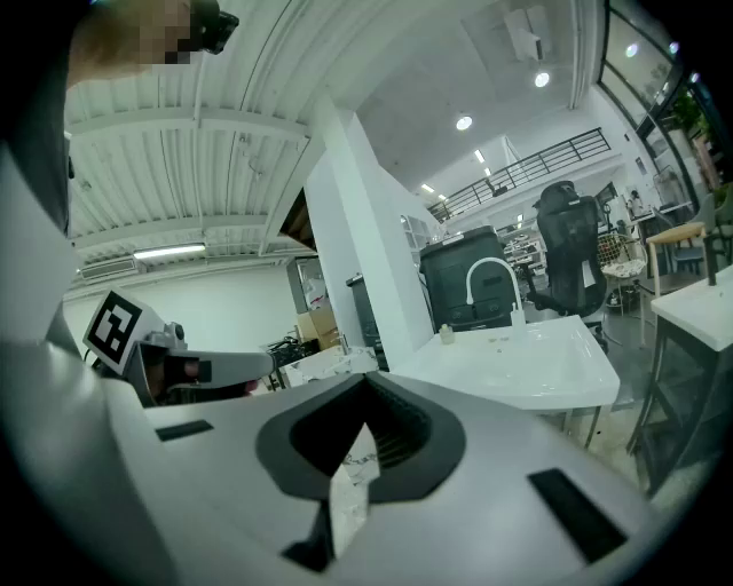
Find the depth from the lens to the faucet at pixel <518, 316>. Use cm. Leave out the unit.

55

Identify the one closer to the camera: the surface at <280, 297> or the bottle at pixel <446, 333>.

bottle at pixel <446, 333>

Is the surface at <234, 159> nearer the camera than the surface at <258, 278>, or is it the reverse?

surface at <234, 159>

